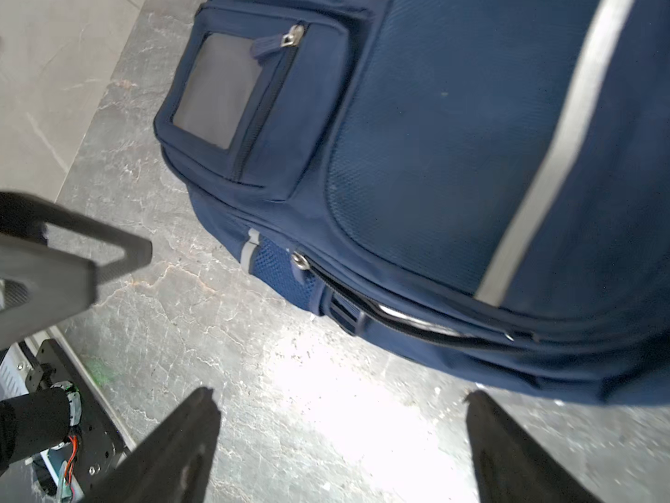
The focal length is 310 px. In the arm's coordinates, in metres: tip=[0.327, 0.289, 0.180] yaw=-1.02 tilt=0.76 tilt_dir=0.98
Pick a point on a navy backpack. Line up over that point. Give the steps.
Navy backpack: pixel (487, 145)
Where the gripper would land: (412, 350)
Offset right in the image ≈ 0.049 m
Offset up in the image ≈ 0.095 m
Image right, in the arm's axes = (cos(yaw), sin(yaw)) = (cos(-1.02), sin(-1.02)) = (0.523, -0.852)
Image up, in the arm's axes = (-sin(yaw), cos(yaw)) = (0.852, 0.523)
Move = offset right · image right + offset up · image up = 0.049 · (0.523, -0.852) + 0.095 · (0.852, 0.523) = (0.107, 0.008) m
Target = tip + move = (0.327, 0.289) + (0.107, 0.008) = (0.434, 0.297) m
Distance to move = √(0.107² + 0.008²) = 0.107 m
Lined up before the move (within 0.02 m)? 0.107 ≥ 0.02, so no
